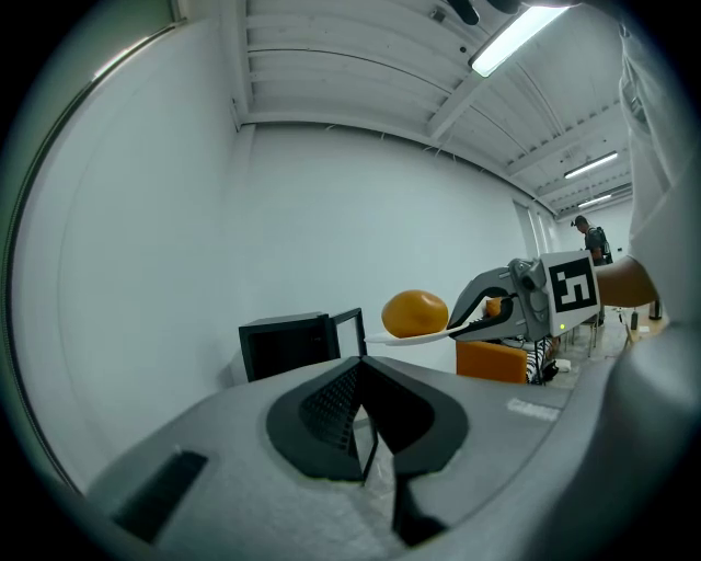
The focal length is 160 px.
Q1. Check whether the surface at (299,160) lies at a greater depth than the surface at (280,426).
A1. yes

Q2. Tell me: the surface at (222,258) or the surface at (505,242), which is nearer the camera?
A2. The surface at (222,258), I think.

Q3. The surface at (371,263) is how far from the camera?
A3. It's roughly 47 in from the lens.

Q4. Where along the depth axis is the surface at (238,231), counting from the camera?
A4. Approximately 38 in.

Q5. Distance, the surface at (299,160) to the surface at (371,263)?
A5. I'd say 41 in.

Q6. From where this photo was taken, how far away is the surface at (429,348)?
A6. I'd say 49 in.

Q7. Please estimate how far the surface at (280,426) lies from the surface at (238,231).
A7. ~49 in

